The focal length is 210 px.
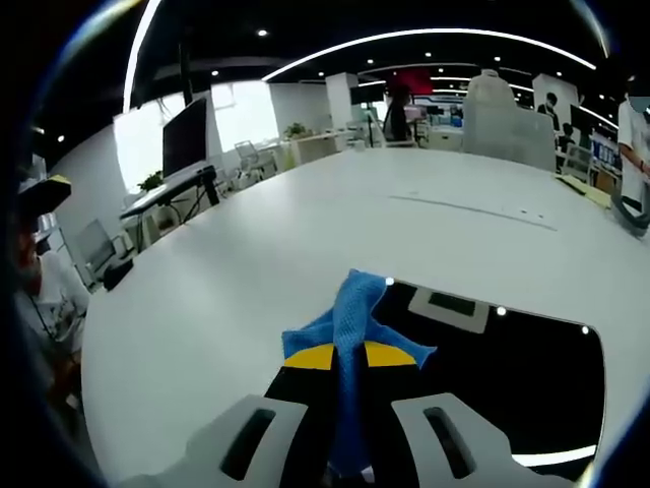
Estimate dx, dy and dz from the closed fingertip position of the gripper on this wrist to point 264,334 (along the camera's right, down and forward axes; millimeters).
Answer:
(-70, 12, 26)

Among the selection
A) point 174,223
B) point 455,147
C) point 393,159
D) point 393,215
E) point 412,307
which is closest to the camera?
point 412,307

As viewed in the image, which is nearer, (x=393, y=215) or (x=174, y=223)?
(x=393, y=215)

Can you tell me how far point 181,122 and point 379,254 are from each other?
0.780 m

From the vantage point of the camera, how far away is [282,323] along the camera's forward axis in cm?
16.2

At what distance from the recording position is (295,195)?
1.461ft

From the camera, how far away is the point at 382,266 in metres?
0.204

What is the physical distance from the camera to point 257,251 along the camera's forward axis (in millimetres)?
265

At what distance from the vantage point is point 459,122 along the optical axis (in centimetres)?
458.4

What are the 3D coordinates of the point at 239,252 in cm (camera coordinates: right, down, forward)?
(-13.6, 0.4, 27.2)

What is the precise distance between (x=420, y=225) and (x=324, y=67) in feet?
20.499

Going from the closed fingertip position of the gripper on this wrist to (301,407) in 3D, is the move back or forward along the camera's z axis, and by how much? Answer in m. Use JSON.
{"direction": "back", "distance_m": 0.072}

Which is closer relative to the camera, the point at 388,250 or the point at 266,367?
the point at 266,367

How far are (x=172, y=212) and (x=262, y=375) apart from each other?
3518 mm

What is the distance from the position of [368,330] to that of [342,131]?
13.685 feet

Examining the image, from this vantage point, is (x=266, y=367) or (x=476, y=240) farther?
(x=476, y=240)

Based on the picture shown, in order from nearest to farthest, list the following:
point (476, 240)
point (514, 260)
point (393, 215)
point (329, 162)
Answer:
1. point (514, 260)
2. point (476, 240)
3. point (393, 215)
4. point (329, 162)

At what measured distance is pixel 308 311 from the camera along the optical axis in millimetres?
170

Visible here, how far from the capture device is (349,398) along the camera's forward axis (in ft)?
0.255

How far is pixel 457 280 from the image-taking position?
170 mm

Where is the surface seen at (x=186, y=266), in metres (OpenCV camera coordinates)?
(-0.230, 0.026, 0.265)

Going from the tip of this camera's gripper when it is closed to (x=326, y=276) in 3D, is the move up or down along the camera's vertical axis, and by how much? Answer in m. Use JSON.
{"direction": "up", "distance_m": 0.030}

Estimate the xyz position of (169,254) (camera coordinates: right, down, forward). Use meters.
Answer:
(-0.323, 0.009, 0.315)

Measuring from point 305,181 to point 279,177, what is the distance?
0.159m

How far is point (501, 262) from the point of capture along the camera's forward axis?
17.5cm

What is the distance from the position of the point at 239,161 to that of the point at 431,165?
15.958 feet

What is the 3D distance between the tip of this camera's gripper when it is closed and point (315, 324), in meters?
0.028
